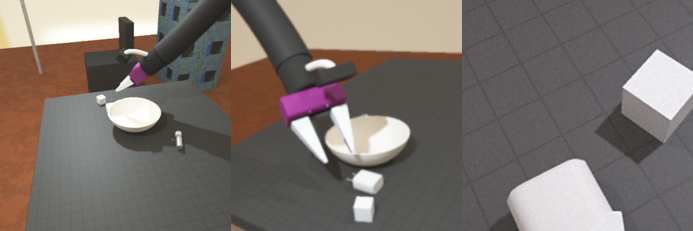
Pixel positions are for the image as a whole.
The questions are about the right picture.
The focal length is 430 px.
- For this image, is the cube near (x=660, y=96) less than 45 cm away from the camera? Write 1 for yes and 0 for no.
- 1
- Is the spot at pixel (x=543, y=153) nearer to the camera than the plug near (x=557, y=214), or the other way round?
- The nearer one is the plug near (x=557, y=214).
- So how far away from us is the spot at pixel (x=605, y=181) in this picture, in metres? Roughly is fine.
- Its depth is about 0.20 m.
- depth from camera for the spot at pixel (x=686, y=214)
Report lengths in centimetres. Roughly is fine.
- Close to 19 cm.
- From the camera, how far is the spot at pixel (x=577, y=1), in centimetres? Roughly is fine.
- Roughly 25 cm from the viewpoint.
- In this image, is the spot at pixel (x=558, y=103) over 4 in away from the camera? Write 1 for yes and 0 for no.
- 1
